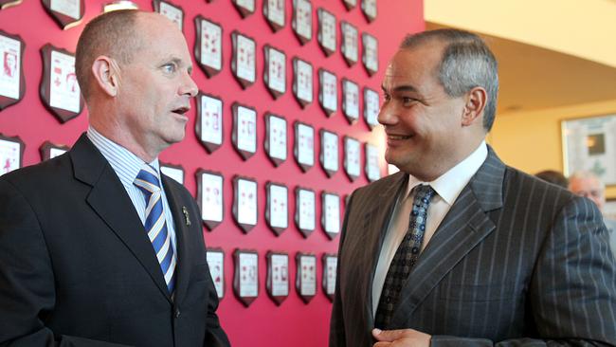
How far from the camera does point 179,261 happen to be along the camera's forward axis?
1.97 m

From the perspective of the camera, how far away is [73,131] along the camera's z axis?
9.13ft

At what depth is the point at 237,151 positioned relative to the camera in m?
3.52

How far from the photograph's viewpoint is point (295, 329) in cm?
383

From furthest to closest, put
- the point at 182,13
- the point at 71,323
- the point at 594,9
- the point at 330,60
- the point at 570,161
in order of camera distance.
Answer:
the point at 570,161
the point at 594,9
the point at 330,60
the point at 182,13
the point at 71,323

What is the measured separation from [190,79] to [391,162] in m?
0.56

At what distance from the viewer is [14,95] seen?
8.35 feet

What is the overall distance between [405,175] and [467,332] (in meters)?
0.51

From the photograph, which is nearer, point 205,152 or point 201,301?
point 201,301

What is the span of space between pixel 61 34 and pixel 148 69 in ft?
2.87

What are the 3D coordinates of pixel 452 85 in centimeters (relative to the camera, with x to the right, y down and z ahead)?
(35, -21, 201)

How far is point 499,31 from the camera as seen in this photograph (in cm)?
605

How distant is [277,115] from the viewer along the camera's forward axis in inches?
149

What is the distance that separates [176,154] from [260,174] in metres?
0.54

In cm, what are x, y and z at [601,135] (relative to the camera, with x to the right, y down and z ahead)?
(298, -39, 838)

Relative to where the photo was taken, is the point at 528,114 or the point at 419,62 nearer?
the point at 419,62

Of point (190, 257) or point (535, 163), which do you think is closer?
point (190, 257)

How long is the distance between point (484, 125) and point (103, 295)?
1012 millimetres

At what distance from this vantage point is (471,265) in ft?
6.15

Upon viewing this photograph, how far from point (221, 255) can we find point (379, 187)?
4.17ft

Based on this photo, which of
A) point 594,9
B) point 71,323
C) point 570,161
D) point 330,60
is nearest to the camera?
point 71,323

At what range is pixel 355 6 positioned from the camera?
15.0 ft

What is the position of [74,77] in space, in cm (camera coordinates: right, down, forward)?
(-79, -33, 279)
